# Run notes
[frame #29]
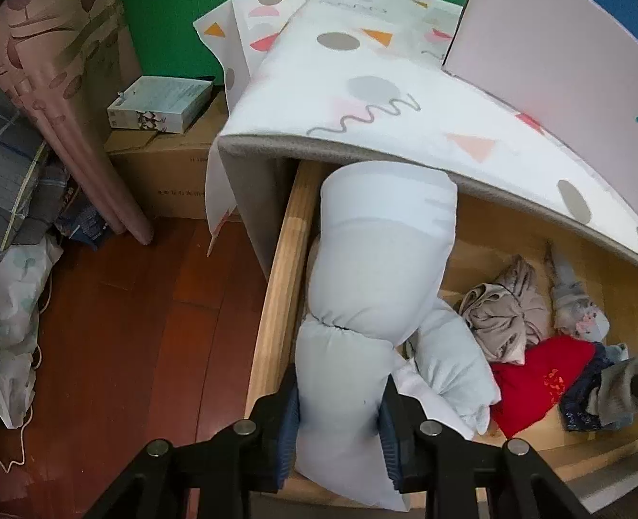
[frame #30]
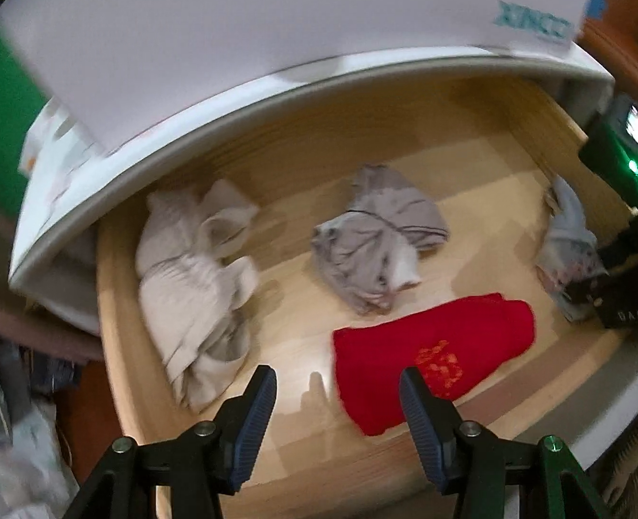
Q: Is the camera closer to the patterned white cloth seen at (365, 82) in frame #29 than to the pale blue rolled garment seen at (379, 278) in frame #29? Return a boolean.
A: false
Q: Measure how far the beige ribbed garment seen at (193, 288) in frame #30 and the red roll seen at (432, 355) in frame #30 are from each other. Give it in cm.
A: about 14.3 cm
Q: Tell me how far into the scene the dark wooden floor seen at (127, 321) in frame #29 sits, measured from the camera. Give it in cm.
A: about 54.0 cm
